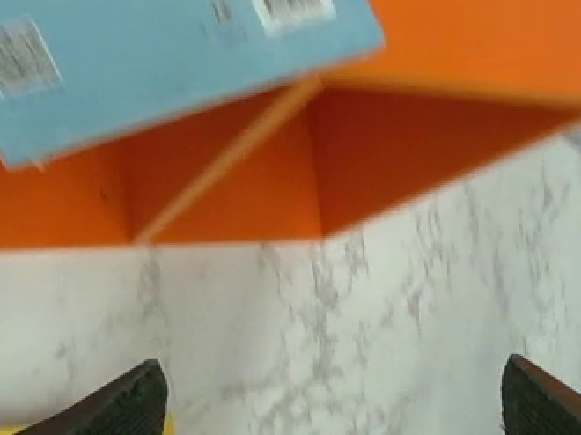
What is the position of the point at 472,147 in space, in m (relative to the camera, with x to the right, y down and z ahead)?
(0.120, -0.046, 0.451)

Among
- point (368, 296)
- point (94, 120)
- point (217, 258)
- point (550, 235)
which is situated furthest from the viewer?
point (550, 235)

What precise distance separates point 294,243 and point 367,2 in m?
0.386

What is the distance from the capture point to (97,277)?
564 mm

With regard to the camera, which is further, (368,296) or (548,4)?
(368,296)

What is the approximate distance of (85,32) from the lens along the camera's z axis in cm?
22.5

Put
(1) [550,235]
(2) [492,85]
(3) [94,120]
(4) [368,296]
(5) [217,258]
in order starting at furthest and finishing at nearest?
(1) [550,235], (4) [368,296], (5) [217,258], (2) [492,85], (3) [94,120]

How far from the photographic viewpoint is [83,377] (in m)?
0.539

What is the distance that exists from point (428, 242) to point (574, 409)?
0.610 m

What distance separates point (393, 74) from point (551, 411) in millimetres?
198

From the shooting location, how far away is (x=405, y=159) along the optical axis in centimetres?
52.4

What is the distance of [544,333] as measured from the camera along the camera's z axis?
745 millimetres

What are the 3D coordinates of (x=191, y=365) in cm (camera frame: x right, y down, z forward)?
(-8.3, 12.5, 57.6)

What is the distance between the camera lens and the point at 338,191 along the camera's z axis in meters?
0.618

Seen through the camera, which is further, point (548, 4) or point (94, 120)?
point (548, 4)

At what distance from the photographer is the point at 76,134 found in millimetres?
217

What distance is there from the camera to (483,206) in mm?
751

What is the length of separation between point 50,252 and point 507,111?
0.360 metres

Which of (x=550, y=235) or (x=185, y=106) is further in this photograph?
(x=550, y=235)

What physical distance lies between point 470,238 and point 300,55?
1.706 ft

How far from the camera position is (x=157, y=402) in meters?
0.142

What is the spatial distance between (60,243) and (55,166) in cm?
6.2

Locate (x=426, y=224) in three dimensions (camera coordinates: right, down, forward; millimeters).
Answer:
(142, 8, 713)
